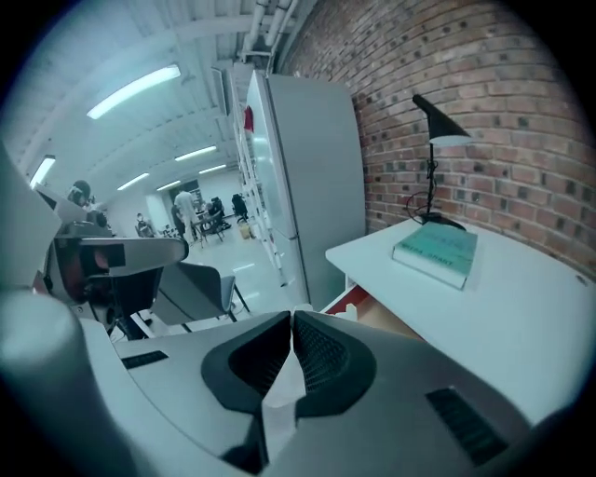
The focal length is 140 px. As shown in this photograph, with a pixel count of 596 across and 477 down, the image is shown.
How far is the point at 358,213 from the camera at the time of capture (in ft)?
2.712

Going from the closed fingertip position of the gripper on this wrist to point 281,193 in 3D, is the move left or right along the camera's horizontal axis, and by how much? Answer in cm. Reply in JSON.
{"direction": "left", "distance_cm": 5.4}

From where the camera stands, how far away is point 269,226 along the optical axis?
118.0cm

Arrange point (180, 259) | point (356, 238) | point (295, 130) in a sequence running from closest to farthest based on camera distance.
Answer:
point (180, 259) < point (295, 130) < point (356, 238)

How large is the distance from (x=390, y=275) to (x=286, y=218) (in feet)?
1.681

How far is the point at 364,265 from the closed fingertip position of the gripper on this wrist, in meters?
0.265

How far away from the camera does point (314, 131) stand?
1.897 ft

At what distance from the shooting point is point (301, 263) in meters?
0.776

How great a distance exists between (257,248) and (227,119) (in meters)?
3.089

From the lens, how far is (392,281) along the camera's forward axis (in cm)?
24.1

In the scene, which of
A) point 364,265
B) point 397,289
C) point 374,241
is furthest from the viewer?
point 374,241

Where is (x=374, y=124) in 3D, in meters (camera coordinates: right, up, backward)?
(0.452, 0.663, -0.595)

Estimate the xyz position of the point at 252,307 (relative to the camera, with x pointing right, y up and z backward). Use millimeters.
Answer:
(-394, -625, -1216)

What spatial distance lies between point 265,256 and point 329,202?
62.34 inches

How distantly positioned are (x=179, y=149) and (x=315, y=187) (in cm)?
462.3

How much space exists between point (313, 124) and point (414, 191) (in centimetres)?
60.2

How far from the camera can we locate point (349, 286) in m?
0.426

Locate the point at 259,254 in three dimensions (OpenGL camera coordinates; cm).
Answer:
(-57.3, -21.8, -221.4)

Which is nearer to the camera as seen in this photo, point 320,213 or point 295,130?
point 295,130

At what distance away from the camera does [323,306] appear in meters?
0.975

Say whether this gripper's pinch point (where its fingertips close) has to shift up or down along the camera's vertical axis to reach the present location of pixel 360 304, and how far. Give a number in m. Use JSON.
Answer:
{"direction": "down", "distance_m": 0.172}

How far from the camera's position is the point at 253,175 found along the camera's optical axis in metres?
1.015

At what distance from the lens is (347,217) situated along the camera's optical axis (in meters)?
0.804

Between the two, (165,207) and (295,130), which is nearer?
(295,130)

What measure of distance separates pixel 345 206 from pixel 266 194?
506 mm

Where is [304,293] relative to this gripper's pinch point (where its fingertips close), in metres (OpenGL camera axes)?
(0.065, -0.282, -0.753)
